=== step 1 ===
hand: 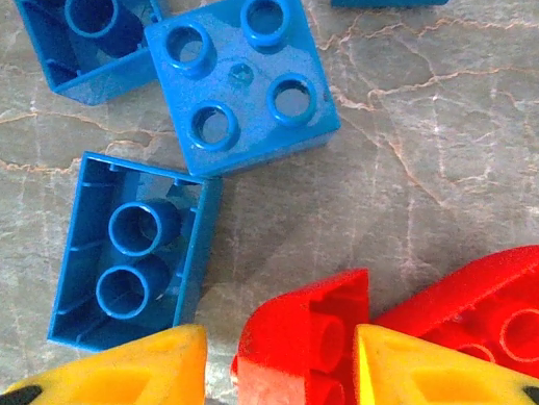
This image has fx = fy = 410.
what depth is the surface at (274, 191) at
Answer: 119 mm
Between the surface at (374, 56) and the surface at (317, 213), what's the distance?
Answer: 48 mm
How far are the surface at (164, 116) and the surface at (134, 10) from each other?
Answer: 29 mm
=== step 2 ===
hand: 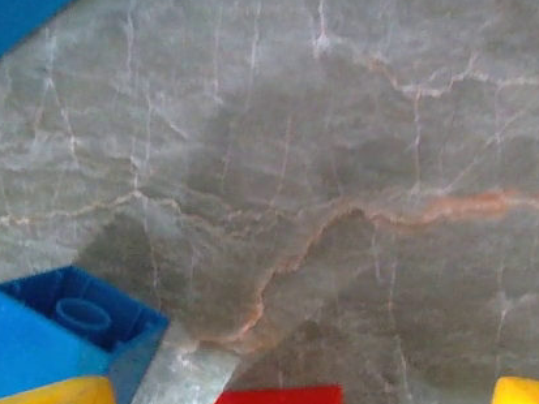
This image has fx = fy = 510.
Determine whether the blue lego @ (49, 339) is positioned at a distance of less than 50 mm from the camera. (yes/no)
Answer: no
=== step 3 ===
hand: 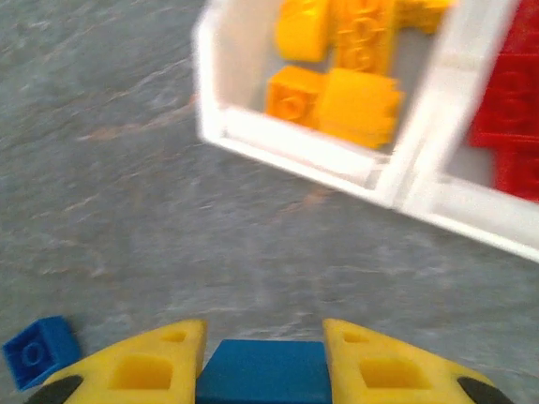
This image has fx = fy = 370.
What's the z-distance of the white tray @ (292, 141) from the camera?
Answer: 197 mm
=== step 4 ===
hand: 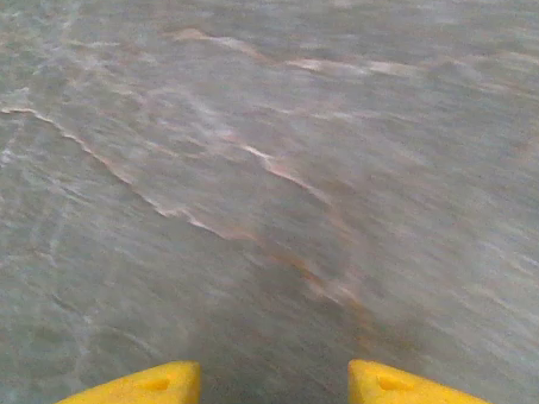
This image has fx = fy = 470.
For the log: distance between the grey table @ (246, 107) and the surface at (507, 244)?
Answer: 68 mm
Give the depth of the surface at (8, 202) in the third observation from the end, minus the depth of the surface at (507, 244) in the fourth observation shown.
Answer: 40 mm
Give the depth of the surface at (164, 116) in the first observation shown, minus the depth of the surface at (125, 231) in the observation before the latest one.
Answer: -135 mm
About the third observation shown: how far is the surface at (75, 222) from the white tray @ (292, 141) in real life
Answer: 174 mm
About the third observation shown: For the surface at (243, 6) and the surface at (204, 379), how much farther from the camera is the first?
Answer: 122 mm
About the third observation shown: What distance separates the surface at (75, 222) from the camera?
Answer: 264 mm
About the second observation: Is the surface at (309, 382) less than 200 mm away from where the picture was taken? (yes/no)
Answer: yes
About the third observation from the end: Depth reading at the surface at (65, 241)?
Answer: 141 mm
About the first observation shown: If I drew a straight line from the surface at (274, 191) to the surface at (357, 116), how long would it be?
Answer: 32 mm
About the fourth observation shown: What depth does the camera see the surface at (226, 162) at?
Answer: 111 mm
